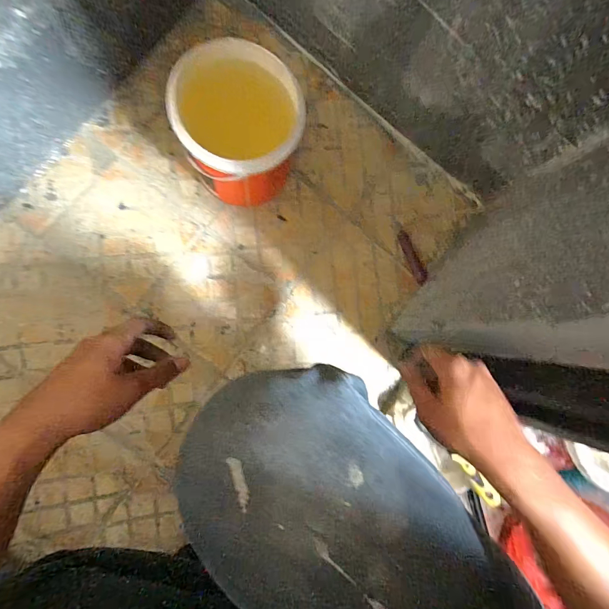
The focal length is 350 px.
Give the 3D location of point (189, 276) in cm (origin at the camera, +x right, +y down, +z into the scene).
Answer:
(-21.6, -5.3, 67.1)

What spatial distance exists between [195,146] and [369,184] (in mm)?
364

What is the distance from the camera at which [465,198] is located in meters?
0.736

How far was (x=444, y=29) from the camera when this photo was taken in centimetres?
53.3

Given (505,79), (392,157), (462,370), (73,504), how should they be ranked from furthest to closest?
(392,157) > (73,504) > (505,79) > (462,370)

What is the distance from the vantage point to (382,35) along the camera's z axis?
612 millimetres

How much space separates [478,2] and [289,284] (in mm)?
496

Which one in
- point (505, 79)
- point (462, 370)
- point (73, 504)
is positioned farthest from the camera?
point (73, 504)

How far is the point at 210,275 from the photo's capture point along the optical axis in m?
0.674

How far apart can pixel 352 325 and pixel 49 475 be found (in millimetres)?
593

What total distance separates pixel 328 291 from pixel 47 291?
51.1 centimetres

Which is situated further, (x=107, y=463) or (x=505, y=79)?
(x=107, y=463)

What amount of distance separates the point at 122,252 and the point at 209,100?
304 mm

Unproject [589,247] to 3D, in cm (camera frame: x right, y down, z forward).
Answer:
(29.3, -5.8, 35.3)

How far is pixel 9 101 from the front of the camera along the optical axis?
53.1 centimetres

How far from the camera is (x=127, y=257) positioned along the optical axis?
2.158 feet

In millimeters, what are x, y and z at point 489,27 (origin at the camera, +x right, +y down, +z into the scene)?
(252, -376, 485)

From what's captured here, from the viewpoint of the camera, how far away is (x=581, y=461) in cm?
51.4

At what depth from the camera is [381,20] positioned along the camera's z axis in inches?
23.33

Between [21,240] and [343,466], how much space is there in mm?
691

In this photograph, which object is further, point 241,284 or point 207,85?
point 241,284

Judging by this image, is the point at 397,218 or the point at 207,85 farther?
the point at 397,218

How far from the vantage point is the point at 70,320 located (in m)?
0.640
